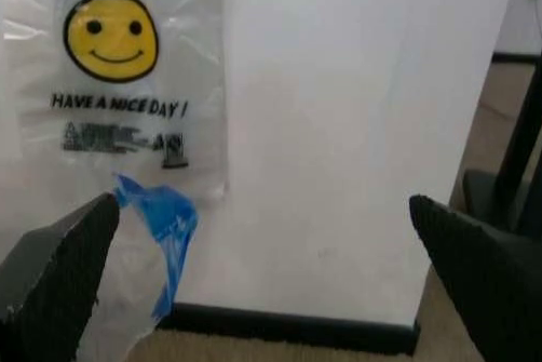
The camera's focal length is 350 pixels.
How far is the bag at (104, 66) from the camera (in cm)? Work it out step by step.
Actual size ≈ 30.1 cm
Edge pixels: (9, 68), (223, 64)
Size in pixels = sqrt((223 - 9)^2 + (68 - 64)^2) = 214 px
Distance = focal length * actual size / size in pixels = 350 * 30.1 / 214 = 49.2 cm
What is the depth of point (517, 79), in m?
2.009
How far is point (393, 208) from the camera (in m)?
0.550
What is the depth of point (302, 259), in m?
0.598
